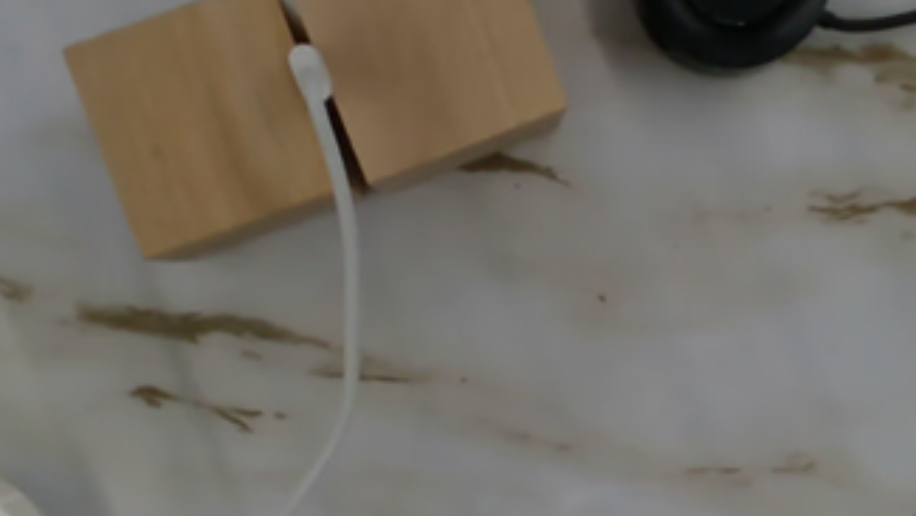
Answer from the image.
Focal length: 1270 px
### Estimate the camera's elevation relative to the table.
It's 41.0 centimetres up.

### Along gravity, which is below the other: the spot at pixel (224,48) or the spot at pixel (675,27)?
It's the spot at pixel (675,27).

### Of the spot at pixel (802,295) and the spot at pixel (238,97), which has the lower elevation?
It's the spot at pixel (802,295).

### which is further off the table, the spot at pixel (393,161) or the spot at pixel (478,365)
The spot at pixel (393,161) is higher.

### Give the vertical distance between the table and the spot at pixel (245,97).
Its height is 5.8 centimetres.

